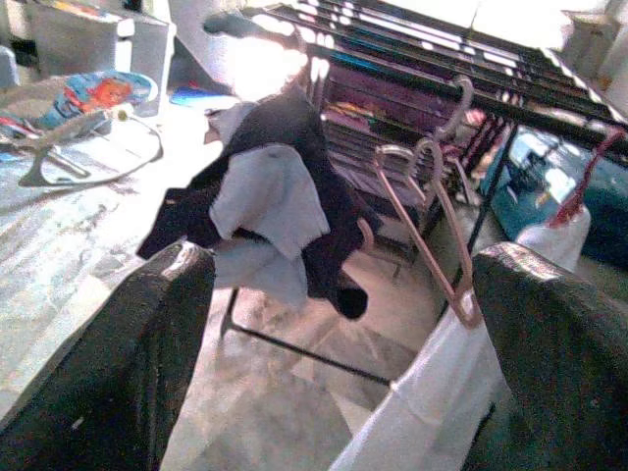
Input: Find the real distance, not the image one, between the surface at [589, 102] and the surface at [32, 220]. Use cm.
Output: Approximately 150.2 cm.
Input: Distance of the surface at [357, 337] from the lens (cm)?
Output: Approximately 122.7 cm.
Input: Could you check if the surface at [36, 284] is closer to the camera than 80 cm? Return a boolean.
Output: False
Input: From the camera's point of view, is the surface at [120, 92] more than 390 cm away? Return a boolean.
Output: False
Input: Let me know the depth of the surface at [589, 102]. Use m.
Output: Approximately 0.619 m.
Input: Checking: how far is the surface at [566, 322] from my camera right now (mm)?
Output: Approximately 69 mm.
